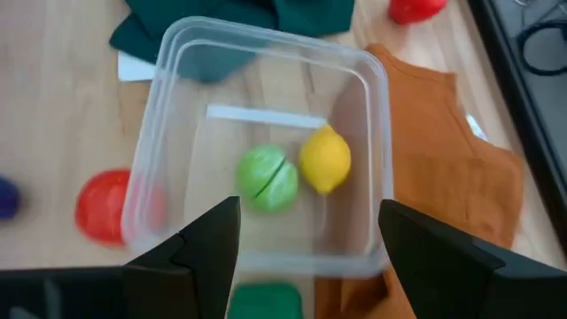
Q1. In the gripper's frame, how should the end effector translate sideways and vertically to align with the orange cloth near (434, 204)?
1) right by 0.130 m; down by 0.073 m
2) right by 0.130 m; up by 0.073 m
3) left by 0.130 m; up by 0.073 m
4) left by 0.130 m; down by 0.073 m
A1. 1

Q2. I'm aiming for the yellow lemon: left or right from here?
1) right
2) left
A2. 1

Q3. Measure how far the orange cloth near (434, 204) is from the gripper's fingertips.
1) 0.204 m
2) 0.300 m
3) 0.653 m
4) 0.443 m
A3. 1

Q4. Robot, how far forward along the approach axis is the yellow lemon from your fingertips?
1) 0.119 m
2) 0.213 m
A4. 1

